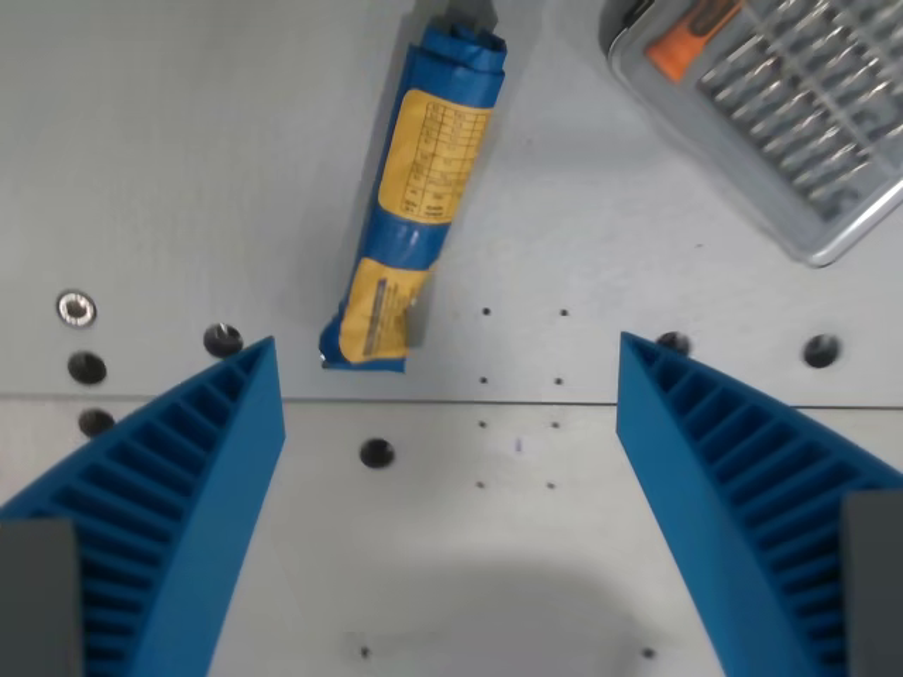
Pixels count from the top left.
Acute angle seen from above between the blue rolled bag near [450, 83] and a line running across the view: 72 degrees
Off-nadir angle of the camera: 26 degrees
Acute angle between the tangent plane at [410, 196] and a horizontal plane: 14 degrees
